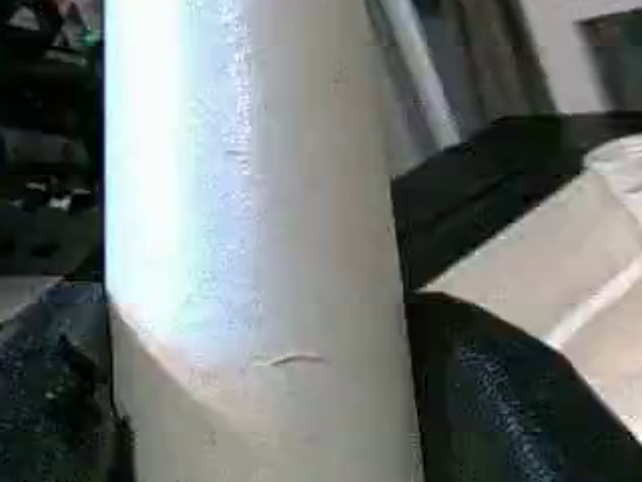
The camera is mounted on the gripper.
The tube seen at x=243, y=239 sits 9 centimetres from the camera.
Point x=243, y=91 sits 10 centimetres from the camera.
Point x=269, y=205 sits 9 centimetres from the camera.
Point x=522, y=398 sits 8 centimetres from the camera.
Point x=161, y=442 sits 8 centimetres from the camera.
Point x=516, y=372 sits 9 centimetres from the camera.
